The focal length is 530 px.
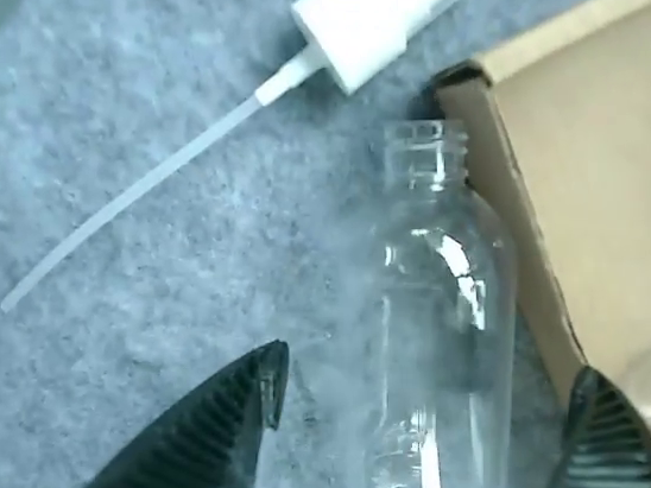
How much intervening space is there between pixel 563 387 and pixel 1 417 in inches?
6.33

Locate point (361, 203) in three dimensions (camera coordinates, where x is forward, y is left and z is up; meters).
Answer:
(0.143, -0.010, 0.011)

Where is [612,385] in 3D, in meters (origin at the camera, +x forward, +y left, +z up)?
(0.106, -0.058, -0.028)

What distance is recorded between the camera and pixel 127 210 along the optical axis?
14.3cm

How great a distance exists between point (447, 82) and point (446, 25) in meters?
0.021

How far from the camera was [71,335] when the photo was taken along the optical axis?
15.0cm

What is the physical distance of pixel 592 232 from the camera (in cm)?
14.3

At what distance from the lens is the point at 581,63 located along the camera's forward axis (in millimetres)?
132

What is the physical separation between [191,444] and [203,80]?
0.088 metres

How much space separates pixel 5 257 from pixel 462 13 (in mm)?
134

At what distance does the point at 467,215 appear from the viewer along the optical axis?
0.407 ft

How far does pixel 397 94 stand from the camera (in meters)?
0.136

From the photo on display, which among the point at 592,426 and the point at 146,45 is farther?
the point at 146,45

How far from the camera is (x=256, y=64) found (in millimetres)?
134

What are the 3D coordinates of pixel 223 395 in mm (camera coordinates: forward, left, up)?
(98, 19, -28)

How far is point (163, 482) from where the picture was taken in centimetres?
7.9

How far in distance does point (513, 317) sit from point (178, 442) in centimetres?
9.5

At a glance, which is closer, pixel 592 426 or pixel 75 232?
pixel 592 426

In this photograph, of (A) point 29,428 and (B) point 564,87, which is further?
(A) point 29,428

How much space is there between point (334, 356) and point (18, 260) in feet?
0.293

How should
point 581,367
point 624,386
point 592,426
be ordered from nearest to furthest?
point 592,426
point 581,367
point 624,386

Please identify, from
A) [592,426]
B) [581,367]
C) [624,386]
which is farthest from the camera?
[624,386]

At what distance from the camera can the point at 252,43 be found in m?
0.133
